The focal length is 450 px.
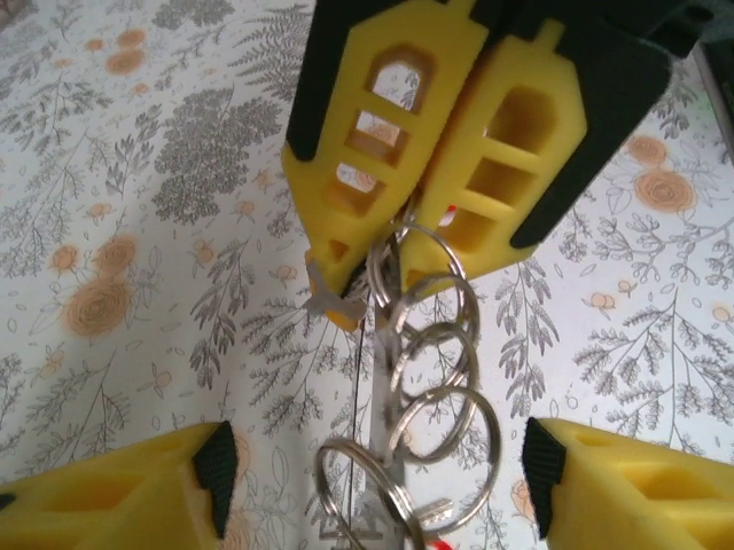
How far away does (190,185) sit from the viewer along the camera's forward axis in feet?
1.149

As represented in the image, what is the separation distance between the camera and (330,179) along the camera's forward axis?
8.6 centimetres

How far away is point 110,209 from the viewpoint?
34.4 cm

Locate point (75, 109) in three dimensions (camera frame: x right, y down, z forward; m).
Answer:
(-0.274, -0.154, 0.410)

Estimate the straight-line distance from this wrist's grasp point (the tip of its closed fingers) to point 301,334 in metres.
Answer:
0.190

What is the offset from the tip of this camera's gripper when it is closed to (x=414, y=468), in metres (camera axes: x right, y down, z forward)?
(0.021, 0.067, 0.140)

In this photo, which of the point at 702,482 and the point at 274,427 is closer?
the point at 702,482

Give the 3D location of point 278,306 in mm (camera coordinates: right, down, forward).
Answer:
(-60, 20, 289)

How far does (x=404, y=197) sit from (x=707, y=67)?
435mm

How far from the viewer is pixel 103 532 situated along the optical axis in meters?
0.056

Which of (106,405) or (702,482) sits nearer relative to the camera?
(702,482)

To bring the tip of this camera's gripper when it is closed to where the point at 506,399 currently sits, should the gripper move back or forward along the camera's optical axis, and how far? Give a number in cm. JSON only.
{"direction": "forward", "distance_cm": 15.5}

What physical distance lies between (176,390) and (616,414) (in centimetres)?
25.1

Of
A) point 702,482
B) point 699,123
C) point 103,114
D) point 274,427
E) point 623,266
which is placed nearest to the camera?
point 702,482

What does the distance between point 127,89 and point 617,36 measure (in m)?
0.465

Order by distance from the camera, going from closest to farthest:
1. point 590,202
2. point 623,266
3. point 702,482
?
1. point 702,482
2. point 623,266
3. point 590,202

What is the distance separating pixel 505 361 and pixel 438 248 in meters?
0.187

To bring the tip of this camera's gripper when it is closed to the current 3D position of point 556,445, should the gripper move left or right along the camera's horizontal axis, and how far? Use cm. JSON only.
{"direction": "right", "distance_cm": 3.0}

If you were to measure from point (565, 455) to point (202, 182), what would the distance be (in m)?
0.339

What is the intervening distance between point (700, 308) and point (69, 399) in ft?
1.262

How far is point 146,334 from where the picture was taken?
286 millimetres

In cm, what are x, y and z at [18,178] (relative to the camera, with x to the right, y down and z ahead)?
(-29.3, -8.1, 36.9)

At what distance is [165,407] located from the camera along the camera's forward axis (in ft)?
0.854

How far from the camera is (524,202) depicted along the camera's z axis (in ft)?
0.276

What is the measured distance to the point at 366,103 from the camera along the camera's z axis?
0.076 meters

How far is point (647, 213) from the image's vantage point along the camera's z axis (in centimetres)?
30.4

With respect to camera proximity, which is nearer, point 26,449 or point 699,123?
point 26,449
